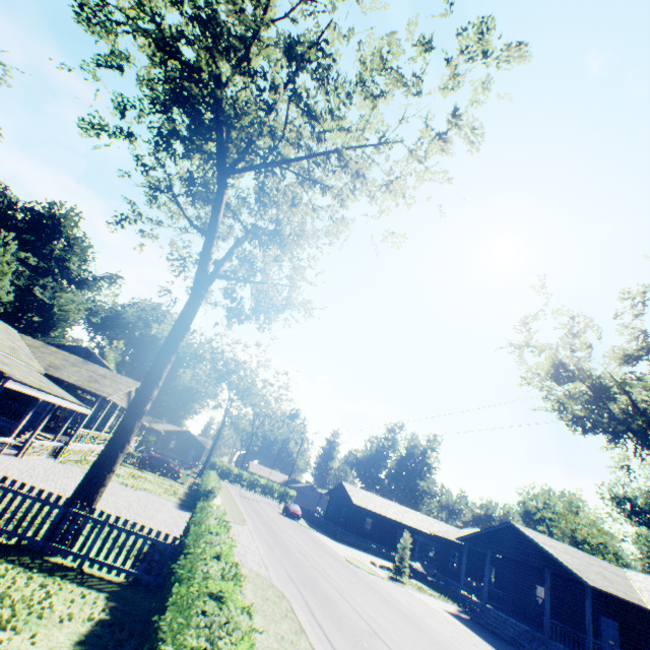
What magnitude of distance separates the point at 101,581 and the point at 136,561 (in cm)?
82

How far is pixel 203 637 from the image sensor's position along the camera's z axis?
397 centimetres

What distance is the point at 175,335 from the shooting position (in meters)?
11.3

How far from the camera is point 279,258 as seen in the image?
47.8 ft

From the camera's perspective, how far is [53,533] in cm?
858

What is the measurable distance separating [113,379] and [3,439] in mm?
11471

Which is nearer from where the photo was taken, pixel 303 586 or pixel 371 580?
pixel 303 586

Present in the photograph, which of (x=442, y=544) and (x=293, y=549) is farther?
(x=442, y=544)

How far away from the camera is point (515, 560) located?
24672mm

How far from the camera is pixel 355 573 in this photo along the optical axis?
2247 centimetres

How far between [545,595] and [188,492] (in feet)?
91.9

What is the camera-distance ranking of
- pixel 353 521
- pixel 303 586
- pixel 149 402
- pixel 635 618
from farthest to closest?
1. pixel 353 521
2. pixel 635 618
3. pixel 303 586
4. pixel 149 402

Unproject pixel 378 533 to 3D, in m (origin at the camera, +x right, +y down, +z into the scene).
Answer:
(7.05, 27.61, 43.00)

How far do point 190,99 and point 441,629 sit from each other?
2689 centimetres

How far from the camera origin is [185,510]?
21.0 m

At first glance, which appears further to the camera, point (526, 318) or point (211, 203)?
point (526, 318)

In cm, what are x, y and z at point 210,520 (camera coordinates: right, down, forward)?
(-382, 653, 1086)

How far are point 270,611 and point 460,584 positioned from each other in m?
23.5

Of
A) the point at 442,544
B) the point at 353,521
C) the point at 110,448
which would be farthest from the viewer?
the point at 353,521

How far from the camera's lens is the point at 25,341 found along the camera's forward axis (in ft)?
84.2

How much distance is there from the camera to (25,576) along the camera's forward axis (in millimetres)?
7066

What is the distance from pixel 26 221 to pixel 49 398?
51.3 meters

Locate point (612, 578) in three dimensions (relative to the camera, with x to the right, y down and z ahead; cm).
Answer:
(1870, 1646, 2111)
